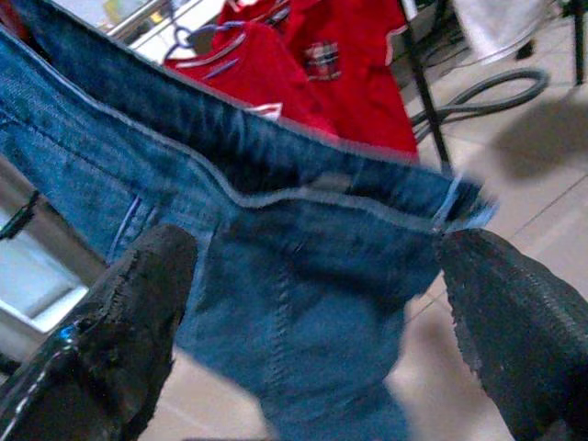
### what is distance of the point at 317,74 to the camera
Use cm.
Its depth is about 73.9 cm.

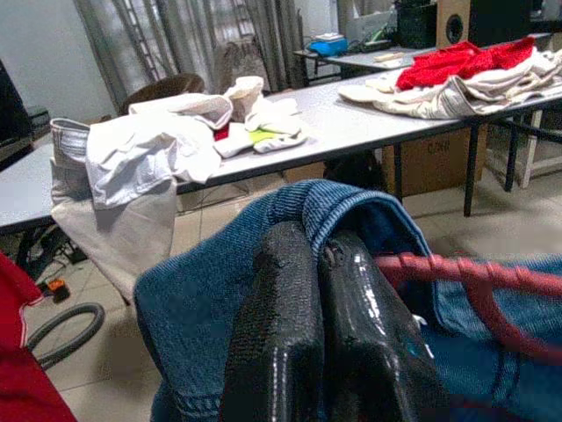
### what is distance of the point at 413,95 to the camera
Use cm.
Its depth is about 80.9 cm.

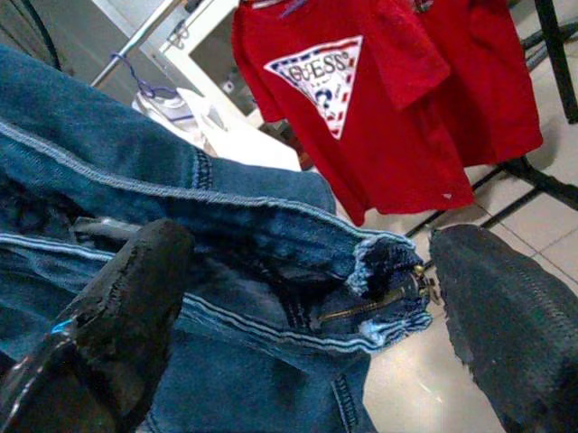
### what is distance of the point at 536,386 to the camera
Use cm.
Its depth is about 6.2 cm.

